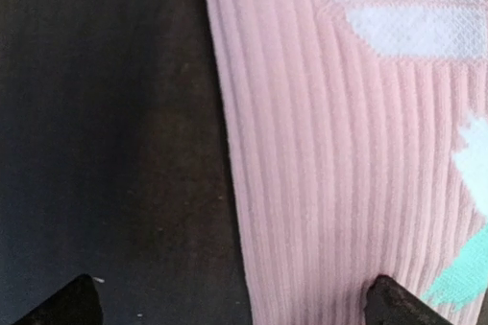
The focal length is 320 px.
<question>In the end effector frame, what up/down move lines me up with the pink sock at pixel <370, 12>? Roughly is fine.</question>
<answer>up: 8cm</answer>
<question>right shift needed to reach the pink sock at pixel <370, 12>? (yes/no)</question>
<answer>yes</answer>
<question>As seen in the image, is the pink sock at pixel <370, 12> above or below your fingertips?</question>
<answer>above</answer>
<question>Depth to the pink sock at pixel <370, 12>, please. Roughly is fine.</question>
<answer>7cm</answer>
